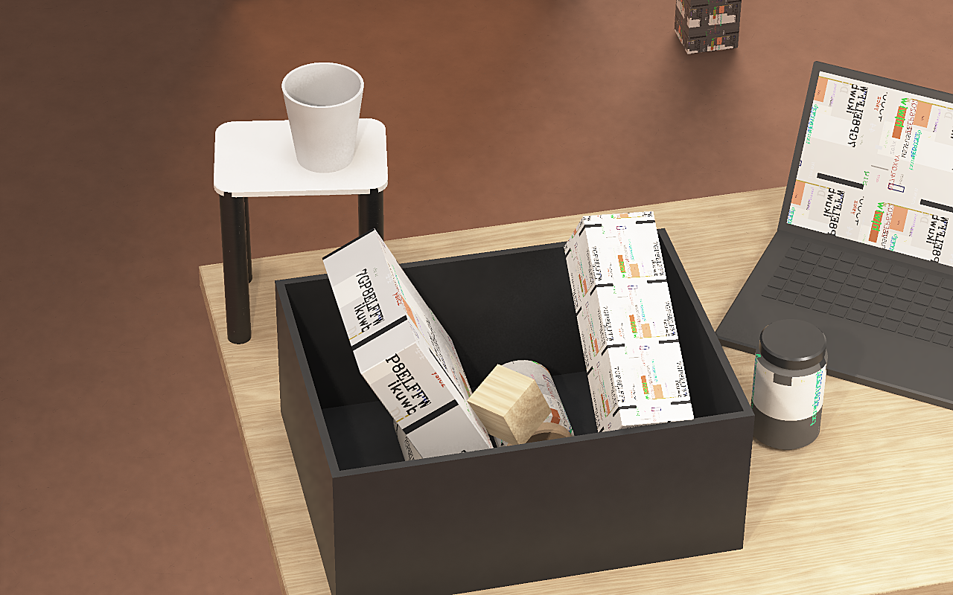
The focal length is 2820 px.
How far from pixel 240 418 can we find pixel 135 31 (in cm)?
236.7

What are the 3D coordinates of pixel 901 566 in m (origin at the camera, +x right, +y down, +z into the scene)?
(0.409, 0.259, 2.713)

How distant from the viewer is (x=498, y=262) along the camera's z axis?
282.2 centimetres

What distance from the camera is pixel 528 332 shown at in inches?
113.64

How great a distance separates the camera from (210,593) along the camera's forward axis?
398.3 cm

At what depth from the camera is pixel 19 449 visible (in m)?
4.222

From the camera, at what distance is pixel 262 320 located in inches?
118.30

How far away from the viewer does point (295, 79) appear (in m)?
2.868

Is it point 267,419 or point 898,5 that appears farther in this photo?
point 898,5

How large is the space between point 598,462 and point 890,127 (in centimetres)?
64.6

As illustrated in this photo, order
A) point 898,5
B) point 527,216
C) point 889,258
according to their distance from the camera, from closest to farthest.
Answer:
1. point 889,258
2. point 527,216
3. point 898,5

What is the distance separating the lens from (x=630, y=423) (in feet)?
8.544

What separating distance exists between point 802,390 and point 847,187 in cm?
37.0

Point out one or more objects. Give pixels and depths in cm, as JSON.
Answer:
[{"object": "cube", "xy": [509, 405], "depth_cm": 265.5}, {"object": "box", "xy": [626, 322], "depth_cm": 264.1}]

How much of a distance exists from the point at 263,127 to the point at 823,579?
753 millimetres

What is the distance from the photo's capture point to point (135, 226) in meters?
4.666

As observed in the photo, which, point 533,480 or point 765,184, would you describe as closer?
point 533,480

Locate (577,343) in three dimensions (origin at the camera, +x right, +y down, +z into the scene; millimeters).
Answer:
(104, 47, 2911)
